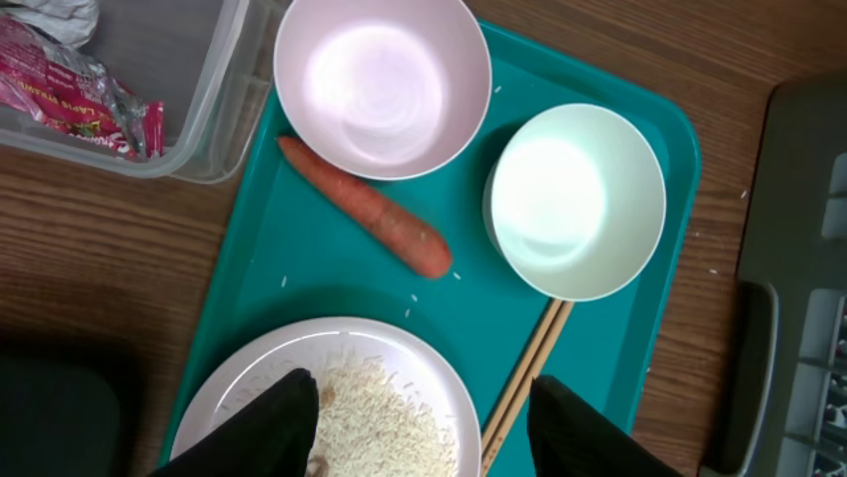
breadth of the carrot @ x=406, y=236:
2.2 centimetres.
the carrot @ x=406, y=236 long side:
12.6 centimetres.
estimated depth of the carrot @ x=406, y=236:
26.0 centimetres.
